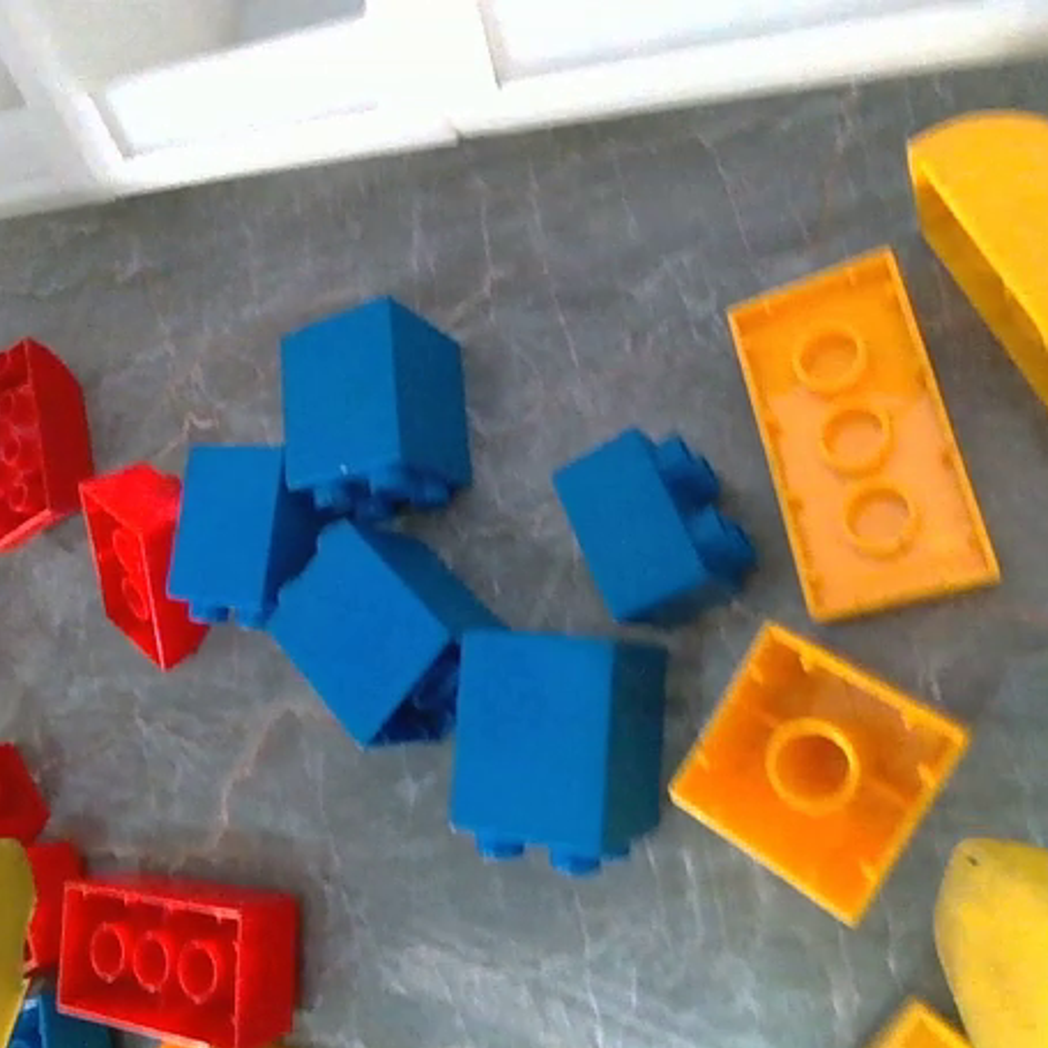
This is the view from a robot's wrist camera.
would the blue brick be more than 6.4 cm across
nope
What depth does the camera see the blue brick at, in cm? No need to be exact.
roughly 16 cm
